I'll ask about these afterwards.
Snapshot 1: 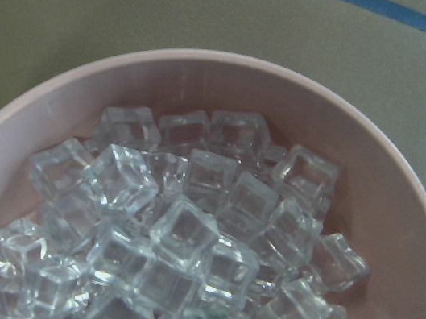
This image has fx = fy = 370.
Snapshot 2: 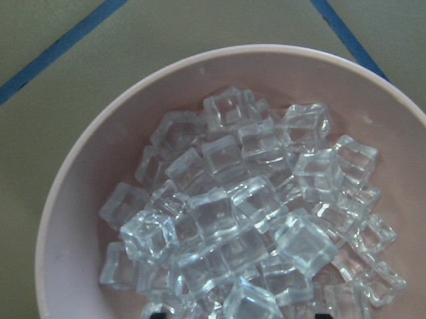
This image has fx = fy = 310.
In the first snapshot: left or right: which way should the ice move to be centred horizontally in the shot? Right.
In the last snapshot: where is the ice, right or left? Left.
